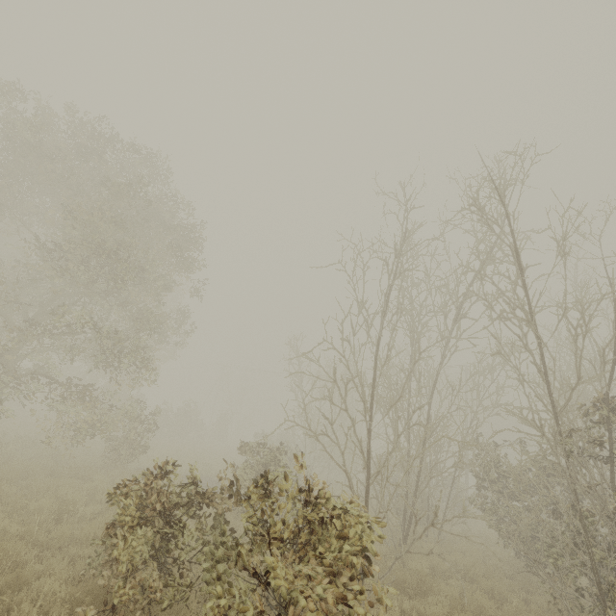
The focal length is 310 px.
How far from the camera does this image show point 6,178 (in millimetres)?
12141

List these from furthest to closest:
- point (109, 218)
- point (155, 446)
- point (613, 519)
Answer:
1. point (155, 446)
2. point (109, 218)
3. point (613, 519)

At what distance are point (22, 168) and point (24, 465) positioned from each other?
36.4ft

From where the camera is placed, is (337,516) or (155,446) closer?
(337,516)

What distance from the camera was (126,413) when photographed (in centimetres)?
1280

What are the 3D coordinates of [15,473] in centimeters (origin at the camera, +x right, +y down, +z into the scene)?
(-858, 485, 905)

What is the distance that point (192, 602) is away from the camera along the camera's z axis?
504 centimetres

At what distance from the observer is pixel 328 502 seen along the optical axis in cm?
362

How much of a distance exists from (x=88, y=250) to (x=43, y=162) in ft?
18.5

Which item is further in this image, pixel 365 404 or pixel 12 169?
pixel 12 169

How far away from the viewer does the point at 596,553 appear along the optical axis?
22.2ft

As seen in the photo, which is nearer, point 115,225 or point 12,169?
point 115,225

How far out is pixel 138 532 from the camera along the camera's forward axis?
4.26 meters

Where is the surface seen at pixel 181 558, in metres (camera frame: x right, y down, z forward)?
(-1.81, 3.58, 4.39)

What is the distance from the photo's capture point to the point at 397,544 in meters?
11.2

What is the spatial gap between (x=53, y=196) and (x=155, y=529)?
1644 cm

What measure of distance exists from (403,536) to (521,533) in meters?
3.90

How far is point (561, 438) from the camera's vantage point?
6504 millimetres

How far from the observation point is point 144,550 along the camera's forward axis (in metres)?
4.24

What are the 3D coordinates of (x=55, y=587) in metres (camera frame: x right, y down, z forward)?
(-3.78, 4.18, 4.61)

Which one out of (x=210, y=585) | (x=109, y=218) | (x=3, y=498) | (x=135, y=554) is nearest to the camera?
(x=210, y=585)
